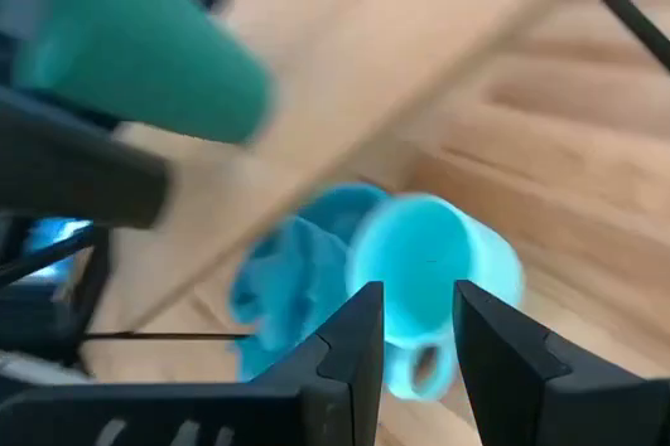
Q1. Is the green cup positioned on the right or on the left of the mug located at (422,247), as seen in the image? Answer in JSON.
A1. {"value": "left"}

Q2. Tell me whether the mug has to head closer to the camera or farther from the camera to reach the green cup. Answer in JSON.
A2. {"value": "closer"}

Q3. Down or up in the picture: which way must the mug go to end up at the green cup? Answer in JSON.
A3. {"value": "up"}

